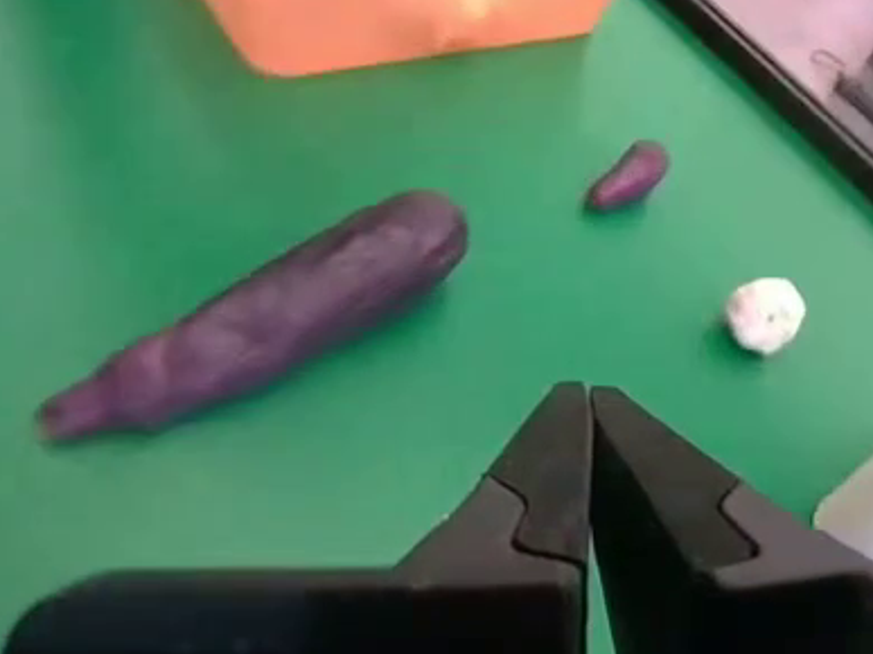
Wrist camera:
- Not the length, the width: how wide is the long purple eggplant seen at column 262, row 310? Report lengths in cm.
= 3.5
- Quick question, how long is the long purple eggplant seen at column 262, row 310? Report lengths in cm.
= 16.0
